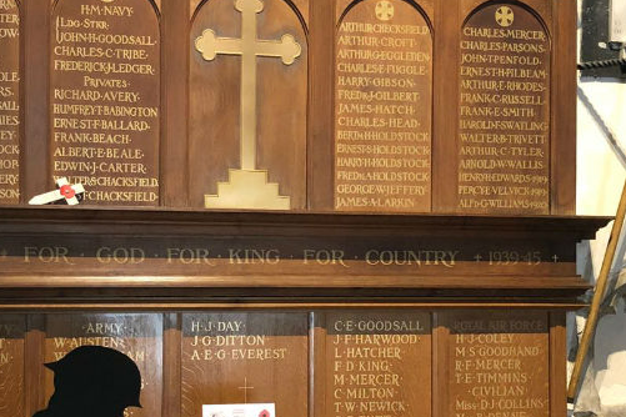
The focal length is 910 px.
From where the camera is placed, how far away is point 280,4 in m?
3.09

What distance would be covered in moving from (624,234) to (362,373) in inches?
46.1

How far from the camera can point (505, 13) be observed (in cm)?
326

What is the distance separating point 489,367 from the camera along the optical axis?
3.18 meters

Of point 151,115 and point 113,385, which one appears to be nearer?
point 113,385

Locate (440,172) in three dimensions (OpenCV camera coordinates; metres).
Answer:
(0.44, -0.12, 3.15)

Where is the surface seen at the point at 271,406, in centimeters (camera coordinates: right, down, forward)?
(-13, 64, 292)

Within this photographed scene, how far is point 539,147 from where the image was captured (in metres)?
3.26

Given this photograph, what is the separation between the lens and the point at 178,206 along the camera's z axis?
9.68 feet

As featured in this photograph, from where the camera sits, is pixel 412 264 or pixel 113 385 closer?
pixel 113 385

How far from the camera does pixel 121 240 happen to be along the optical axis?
293 cm

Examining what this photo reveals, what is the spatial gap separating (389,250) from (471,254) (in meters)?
0.30

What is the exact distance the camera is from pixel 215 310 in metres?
2.96

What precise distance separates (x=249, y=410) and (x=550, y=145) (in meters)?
1.40

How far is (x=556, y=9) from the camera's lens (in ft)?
10.8

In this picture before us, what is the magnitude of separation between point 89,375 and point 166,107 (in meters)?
1.06

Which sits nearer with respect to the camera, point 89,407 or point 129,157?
point 89,407

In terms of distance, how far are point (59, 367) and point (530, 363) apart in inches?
69.0

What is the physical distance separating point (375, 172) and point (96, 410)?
135cm

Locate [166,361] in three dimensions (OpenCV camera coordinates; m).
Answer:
(-0.47, 0.49, 2.92)

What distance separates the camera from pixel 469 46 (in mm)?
3225
